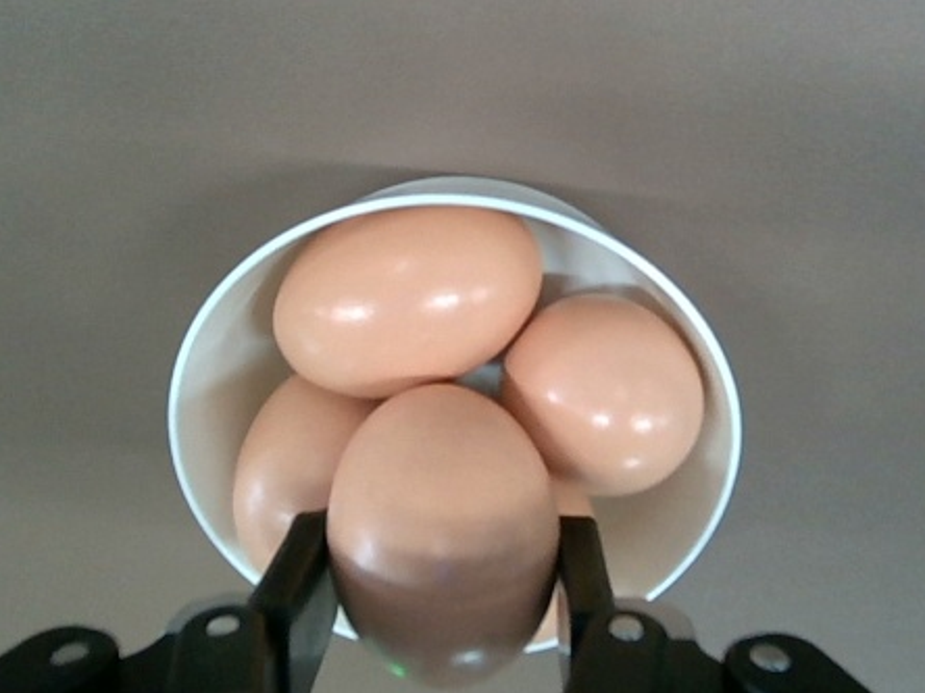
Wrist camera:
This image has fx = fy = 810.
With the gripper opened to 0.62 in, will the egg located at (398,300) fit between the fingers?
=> No.
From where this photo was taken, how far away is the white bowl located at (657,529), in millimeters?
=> Approximately 184 mm.
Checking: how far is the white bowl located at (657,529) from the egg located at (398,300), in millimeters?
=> Approximately 81 mm.
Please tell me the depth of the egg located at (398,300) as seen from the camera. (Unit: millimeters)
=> Approximately 160 mm.
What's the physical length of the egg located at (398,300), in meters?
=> Approximately 0.057 m.
